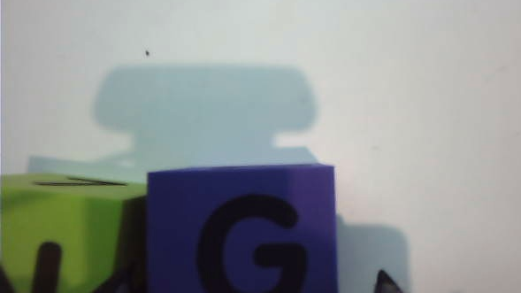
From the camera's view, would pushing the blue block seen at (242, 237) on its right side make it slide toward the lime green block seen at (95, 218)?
yes
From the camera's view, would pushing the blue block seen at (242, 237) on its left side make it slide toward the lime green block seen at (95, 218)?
no
